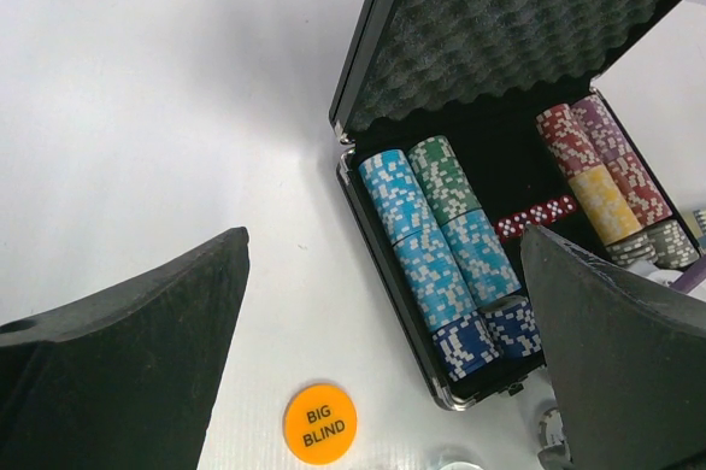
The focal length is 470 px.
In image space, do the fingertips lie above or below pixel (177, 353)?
above

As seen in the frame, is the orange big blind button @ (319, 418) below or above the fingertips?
below

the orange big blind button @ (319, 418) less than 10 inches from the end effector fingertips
yes

